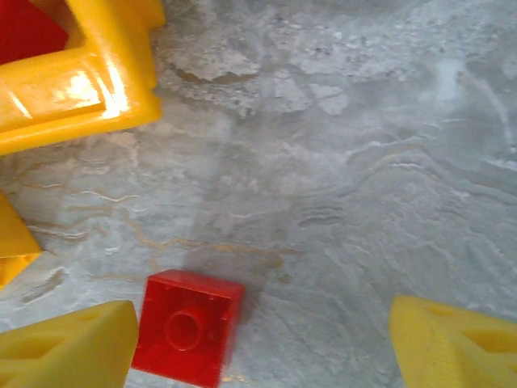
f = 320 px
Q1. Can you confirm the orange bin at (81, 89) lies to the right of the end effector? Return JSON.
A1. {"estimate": false}

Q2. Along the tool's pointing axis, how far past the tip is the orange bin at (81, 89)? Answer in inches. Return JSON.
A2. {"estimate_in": 1.5}

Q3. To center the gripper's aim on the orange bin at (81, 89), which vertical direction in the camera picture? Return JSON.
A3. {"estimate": "up"}

